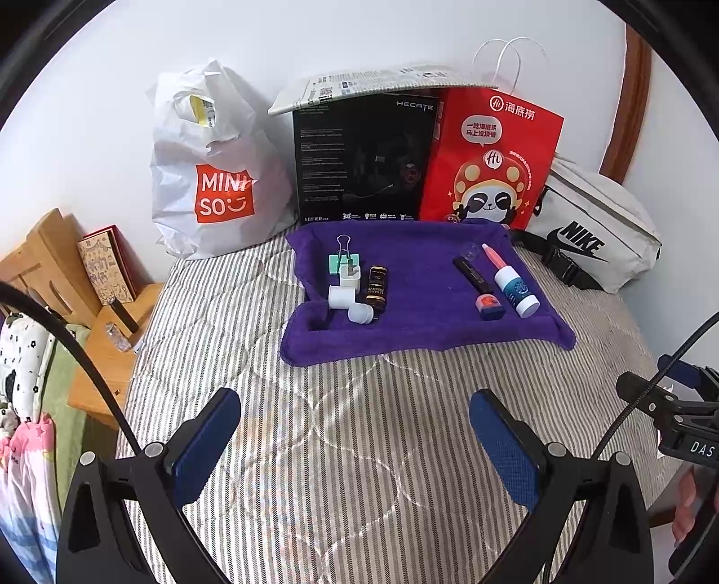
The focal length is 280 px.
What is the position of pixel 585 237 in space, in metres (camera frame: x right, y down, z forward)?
(0.439, -0.140, 0.375)

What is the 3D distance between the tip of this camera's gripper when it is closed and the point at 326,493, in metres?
0.156

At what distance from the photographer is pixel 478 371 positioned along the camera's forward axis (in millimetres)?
296

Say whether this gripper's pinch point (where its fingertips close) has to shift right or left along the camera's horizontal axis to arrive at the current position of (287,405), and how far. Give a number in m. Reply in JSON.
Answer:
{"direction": "left", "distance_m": 0.069}

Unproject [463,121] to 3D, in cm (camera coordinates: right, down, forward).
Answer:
(16.0, -27.9, 31.1)

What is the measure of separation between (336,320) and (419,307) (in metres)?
0.109

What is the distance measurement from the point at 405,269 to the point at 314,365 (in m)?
0.192

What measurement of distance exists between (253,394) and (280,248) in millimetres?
244

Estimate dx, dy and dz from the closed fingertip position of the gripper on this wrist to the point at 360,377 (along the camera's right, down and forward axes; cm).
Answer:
(0.6, 3.6, 16.0)

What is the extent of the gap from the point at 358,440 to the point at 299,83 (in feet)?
1.616

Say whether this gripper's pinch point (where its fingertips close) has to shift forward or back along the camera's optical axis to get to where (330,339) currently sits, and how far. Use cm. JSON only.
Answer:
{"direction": "forward", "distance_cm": 15.1}

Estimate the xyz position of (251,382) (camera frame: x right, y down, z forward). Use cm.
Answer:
(-11.4, 7.8, 28.2)

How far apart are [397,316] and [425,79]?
0.990 feet

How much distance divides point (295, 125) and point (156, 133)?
0.193 metres

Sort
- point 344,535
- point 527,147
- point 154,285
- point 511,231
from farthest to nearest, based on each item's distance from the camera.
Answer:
point 154,285 > point 511,231 > point 527,147 > point 344,535

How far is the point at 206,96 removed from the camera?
0.202 meters

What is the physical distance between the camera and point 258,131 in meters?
0.287

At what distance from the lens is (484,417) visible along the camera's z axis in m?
0.094

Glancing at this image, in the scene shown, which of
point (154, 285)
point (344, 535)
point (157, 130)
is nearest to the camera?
point (344, 535)

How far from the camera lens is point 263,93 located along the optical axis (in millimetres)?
344

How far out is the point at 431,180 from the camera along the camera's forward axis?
397 mm

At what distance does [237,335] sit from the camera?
320 mm

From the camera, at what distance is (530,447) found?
0.214 feet

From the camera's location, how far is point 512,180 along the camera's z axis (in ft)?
1.246

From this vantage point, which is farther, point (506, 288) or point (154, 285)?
point (154, 285)

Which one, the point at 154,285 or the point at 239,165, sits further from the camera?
the point at 154,285

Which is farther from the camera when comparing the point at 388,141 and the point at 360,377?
the point at 388,141
